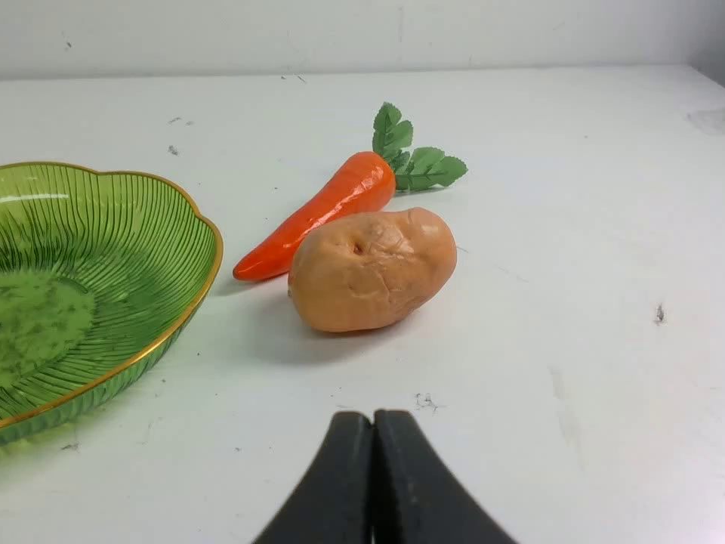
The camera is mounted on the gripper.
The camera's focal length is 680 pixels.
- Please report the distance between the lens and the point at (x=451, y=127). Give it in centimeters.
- 61.8 cm.
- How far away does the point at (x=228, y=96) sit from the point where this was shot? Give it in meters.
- 0.676 m.
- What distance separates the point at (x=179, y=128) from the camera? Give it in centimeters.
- 60.8 cm.
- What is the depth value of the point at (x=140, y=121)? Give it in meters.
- 0.620 m.
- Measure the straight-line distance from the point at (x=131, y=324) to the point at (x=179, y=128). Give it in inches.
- 11.2 in.
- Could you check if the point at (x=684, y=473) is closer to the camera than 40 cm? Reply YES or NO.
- YES.
